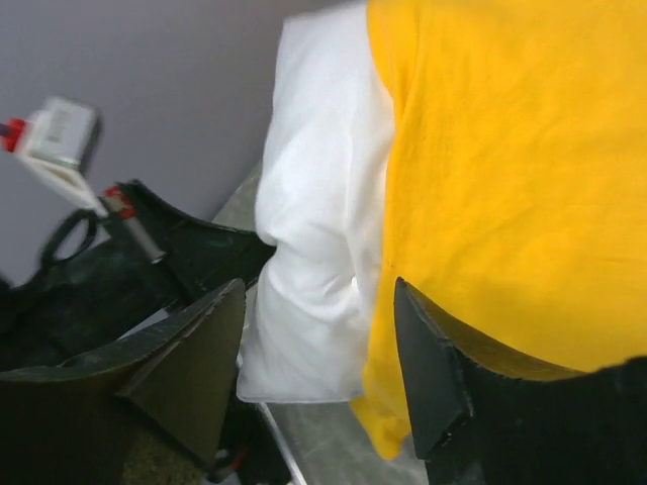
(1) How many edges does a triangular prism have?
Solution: Nine edges
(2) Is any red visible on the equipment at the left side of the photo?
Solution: Yes, small red parts are visible there.
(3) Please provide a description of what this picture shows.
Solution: The picture shows a soft white item beside a large piece of yellow fabric, with dark gripper jaws in the foreground and black robotic equipment on the left.
